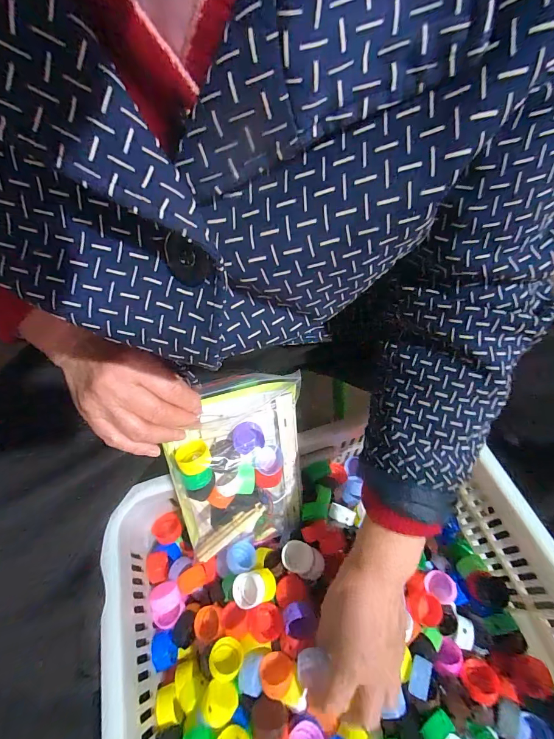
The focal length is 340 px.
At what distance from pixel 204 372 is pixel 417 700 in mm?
388

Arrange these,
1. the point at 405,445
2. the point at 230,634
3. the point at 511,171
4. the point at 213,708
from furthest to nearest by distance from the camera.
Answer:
the point at 230,634 > the point at 213,708 > the point at 405,445 > the point at 511,171

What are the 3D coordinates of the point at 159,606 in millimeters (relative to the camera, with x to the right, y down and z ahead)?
(-130, 262, 380)

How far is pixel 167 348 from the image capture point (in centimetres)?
18.8

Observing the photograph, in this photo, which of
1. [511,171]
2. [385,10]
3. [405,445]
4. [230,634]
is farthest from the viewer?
[230,634]

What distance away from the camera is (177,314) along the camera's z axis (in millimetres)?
178

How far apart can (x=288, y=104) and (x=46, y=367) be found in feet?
0.951

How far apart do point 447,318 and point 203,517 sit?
32.8 cm

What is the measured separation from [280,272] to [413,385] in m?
0.159

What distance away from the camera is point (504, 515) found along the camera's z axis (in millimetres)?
358

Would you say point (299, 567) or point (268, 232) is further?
point (299, 567)

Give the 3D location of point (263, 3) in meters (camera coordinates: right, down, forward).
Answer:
(-0.004, -0.117, 0.110)

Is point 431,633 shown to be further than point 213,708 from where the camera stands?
Yes

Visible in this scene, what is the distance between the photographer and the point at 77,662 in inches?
11.38

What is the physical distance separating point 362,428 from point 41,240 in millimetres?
361

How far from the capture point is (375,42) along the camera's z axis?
123 millimetres

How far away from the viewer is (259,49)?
117mm

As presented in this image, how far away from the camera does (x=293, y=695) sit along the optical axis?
0.321m

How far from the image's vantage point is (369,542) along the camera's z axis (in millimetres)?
298

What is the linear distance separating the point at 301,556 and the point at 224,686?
13.3 centimetres

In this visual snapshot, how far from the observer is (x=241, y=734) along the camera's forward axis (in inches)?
12.04

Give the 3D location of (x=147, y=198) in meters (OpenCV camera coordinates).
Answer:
(-0.053, -0.070, 0.140)

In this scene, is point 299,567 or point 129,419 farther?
point 299,567
